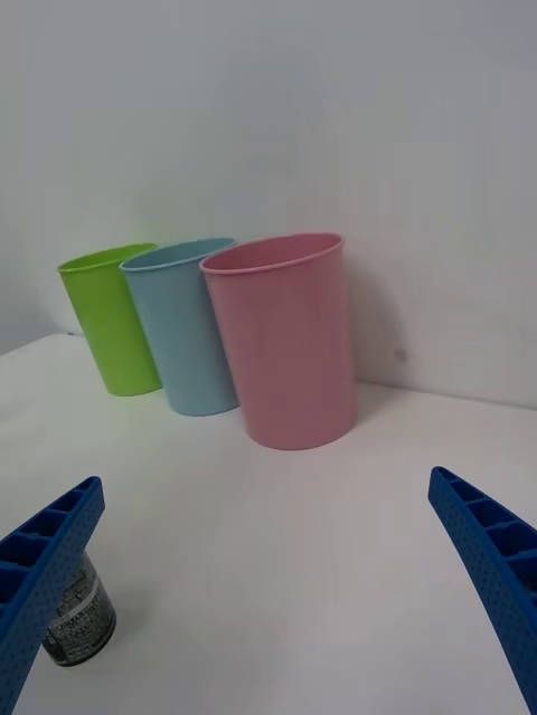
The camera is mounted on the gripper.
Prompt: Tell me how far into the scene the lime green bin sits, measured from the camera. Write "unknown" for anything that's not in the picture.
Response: ~0.676 m.

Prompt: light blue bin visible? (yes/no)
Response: Yes.

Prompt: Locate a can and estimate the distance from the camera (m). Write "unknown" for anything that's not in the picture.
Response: (x=85, y=622), 0.320 m

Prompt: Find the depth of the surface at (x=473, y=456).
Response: ~0.457 m.

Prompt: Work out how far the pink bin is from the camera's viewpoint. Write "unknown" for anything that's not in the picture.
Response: ~0.460 m.

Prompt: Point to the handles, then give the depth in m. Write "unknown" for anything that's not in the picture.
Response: unknown

